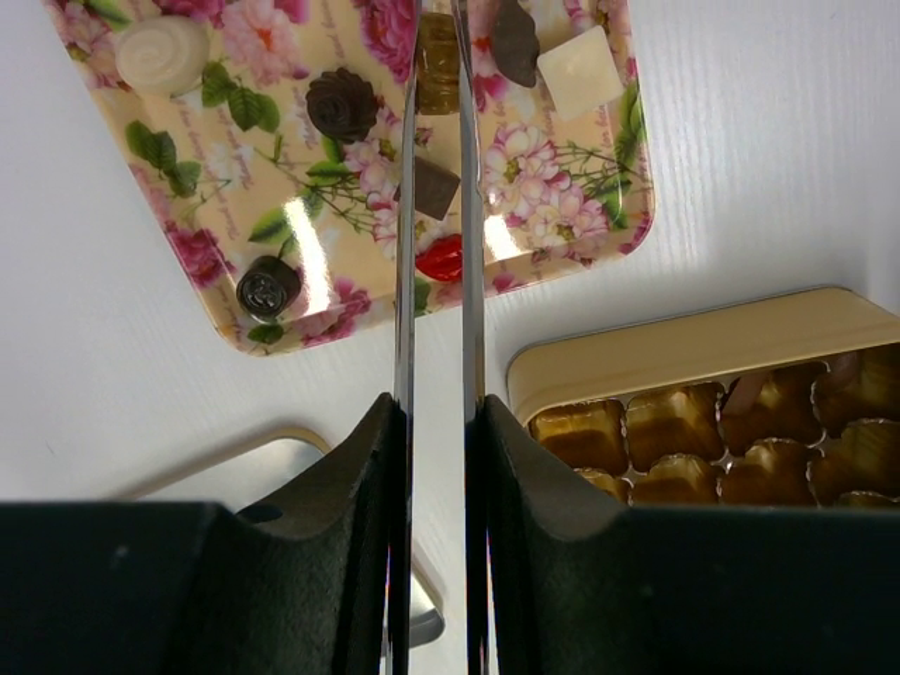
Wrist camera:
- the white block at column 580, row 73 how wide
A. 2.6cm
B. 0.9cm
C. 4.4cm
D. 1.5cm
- A.
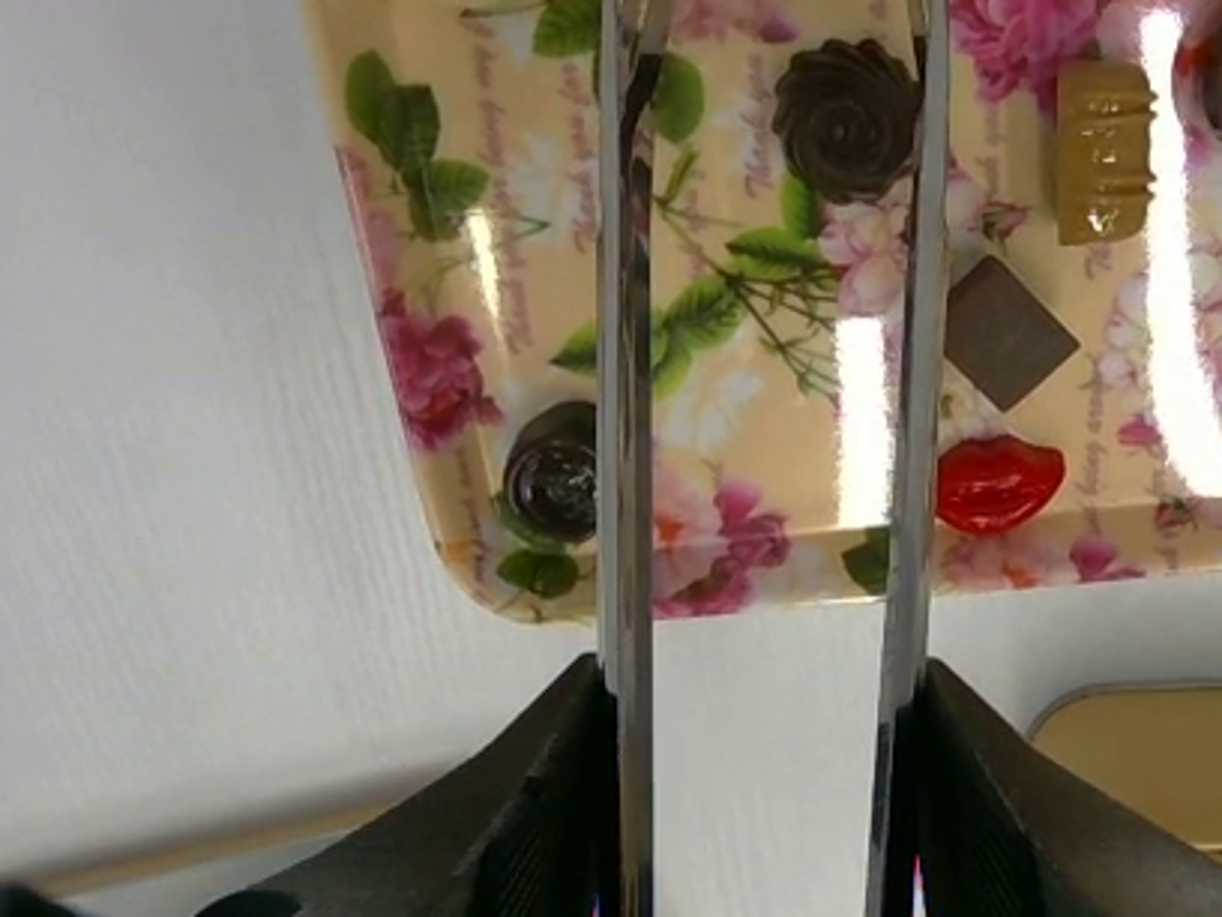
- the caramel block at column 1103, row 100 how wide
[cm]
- 1.6cm.
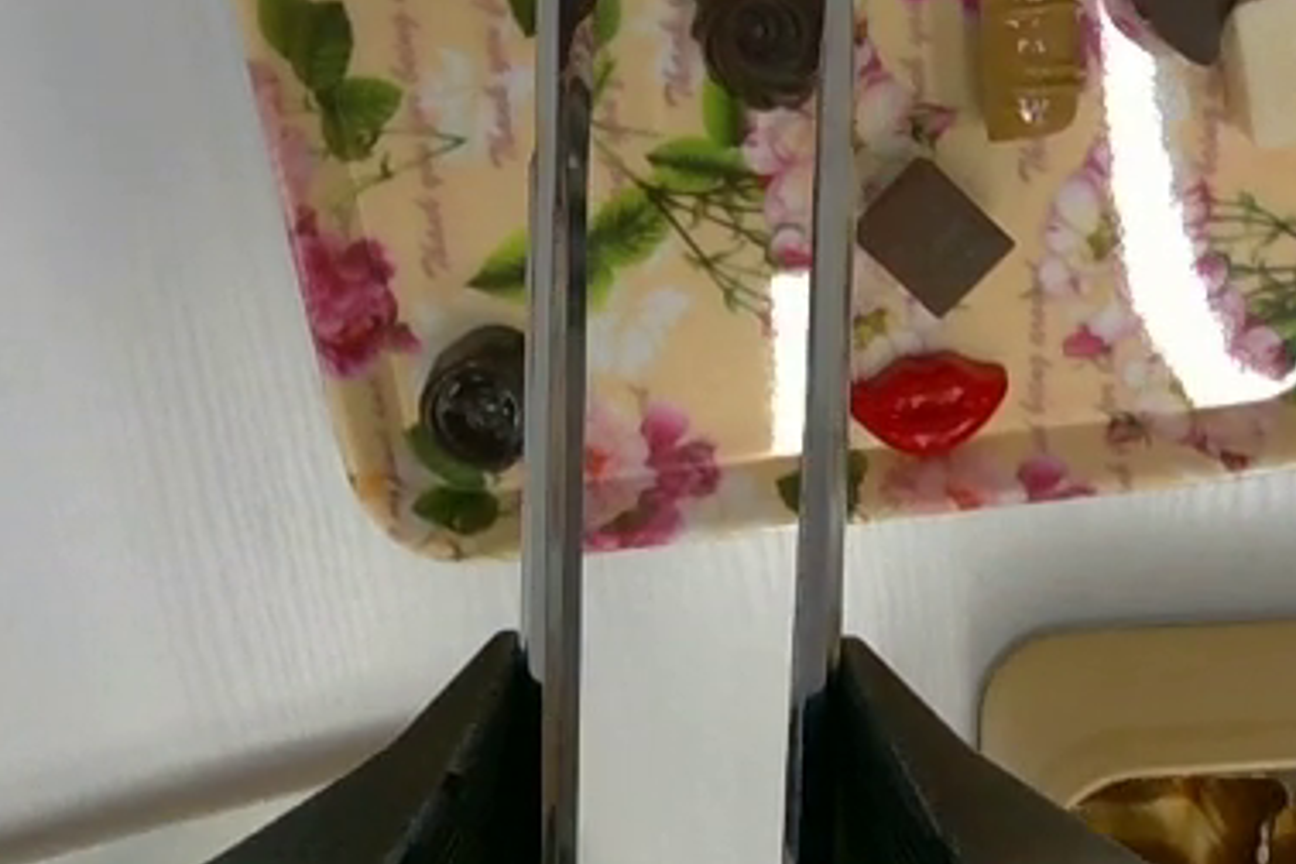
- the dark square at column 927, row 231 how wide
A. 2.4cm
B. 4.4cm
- A.
